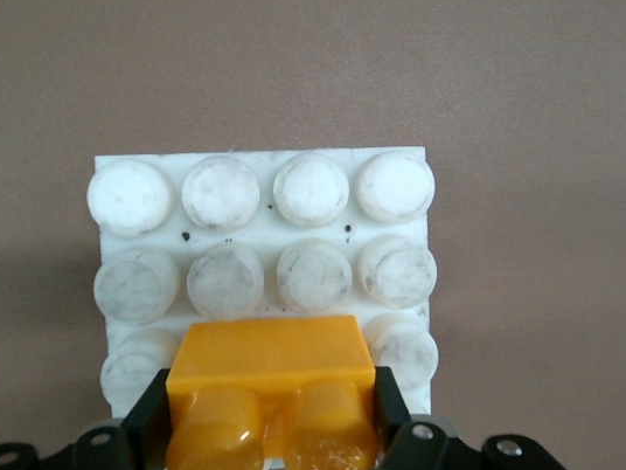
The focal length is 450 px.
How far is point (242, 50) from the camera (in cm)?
17.6
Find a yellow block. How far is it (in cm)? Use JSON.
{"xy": [261, 391], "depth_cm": 13.2}
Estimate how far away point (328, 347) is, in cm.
14.5
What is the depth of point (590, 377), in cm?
19.8
